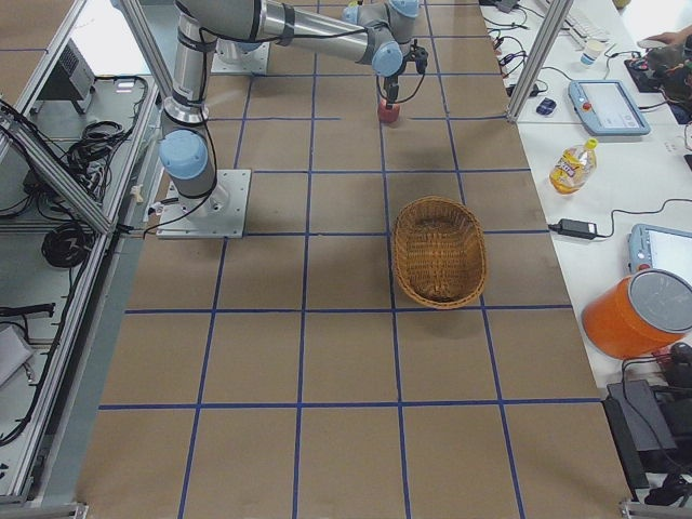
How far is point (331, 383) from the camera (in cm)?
97.1
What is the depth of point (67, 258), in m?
1.90
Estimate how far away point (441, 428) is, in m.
0.92
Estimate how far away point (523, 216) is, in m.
1.20
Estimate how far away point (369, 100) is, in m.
1.46
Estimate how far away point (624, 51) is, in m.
1.72
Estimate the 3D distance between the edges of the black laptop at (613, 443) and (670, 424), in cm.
13.6
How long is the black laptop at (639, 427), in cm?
19.9
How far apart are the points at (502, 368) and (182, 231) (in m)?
0.95
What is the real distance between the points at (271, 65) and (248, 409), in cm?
127.2
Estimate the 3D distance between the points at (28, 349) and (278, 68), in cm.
151.0
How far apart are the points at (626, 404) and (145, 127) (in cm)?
254.0
